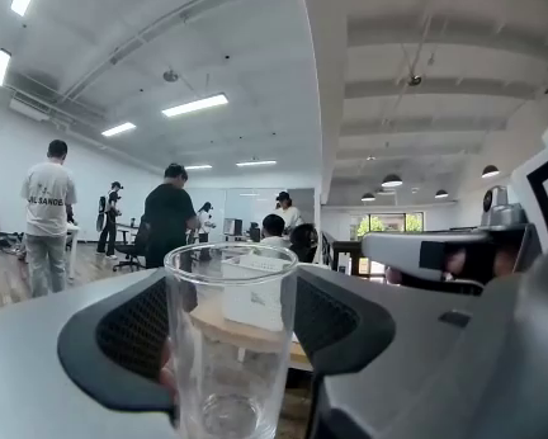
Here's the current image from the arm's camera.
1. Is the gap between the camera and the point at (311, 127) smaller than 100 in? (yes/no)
no
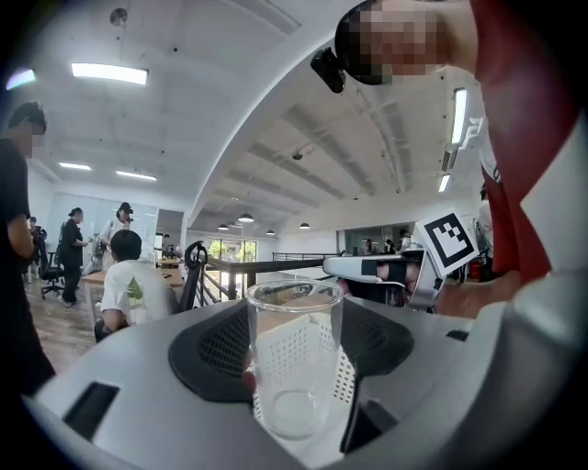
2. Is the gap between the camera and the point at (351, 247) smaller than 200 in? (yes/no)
no
